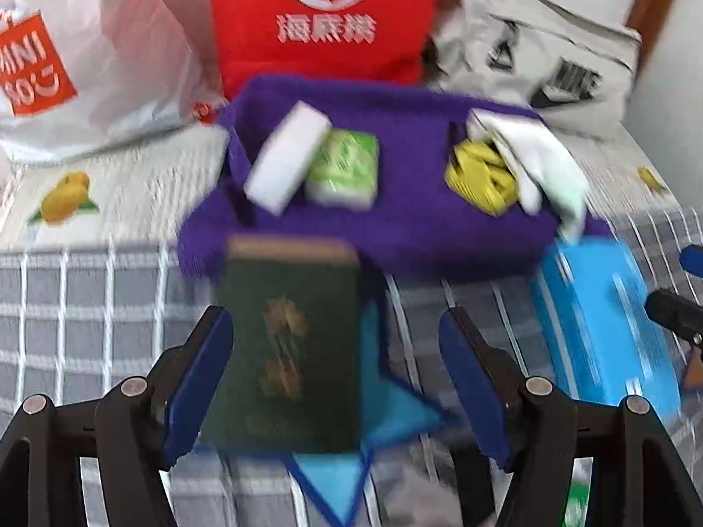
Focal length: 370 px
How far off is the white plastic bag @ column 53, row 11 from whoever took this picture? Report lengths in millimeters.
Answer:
Depth: 182 mm.
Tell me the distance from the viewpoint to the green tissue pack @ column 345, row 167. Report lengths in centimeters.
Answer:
Maybe 29.9 cm.
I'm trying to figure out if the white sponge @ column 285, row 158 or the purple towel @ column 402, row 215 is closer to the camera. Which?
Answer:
The white sponge, I think.
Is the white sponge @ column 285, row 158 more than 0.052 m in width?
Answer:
No.
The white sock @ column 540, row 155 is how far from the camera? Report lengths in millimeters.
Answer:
The depth is 273 mm.
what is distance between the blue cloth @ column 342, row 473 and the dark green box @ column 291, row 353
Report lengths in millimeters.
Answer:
It's about 93 mm.
